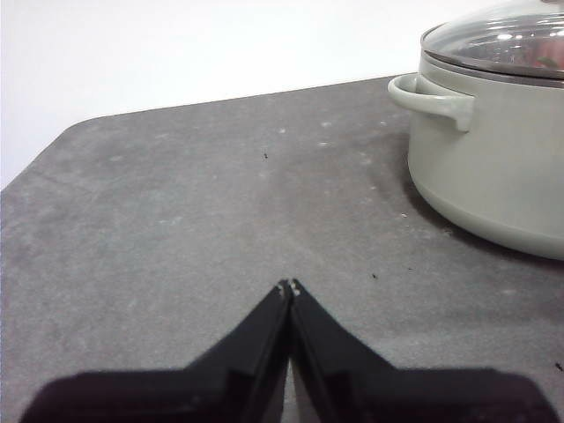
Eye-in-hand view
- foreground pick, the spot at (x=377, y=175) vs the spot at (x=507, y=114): spot at (x=507, y=114)
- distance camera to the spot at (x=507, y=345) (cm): 24.2
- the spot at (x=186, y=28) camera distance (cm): 69.9
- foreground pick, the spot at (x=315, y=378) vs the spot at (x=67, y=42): spot at (x=315, y=378)
